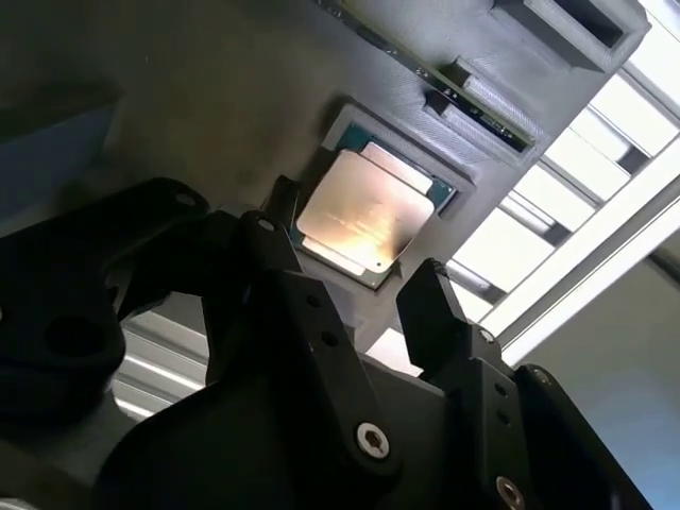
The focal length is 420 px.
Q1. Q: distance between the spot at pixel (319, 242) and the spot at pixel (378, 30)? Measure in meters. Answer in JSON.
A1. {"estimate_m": 0.076}

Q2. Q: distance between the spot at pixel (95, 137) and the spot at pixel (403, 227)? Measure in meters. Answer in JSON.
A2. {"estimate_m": 0.116}

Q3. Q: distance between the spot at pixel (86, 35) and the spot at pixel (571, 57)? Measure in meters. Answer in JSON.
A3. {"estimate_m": 0.159}

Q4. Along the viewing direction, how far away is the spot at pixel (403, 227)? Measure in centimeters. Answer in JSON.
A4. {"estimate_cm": 15.9}

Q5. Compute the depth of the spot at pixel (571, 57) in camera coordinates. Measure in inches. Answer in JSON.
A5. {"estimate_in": 5.2}

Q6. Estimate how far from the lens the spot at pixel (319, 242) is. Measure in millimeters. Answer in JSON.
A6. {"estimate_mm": 164}

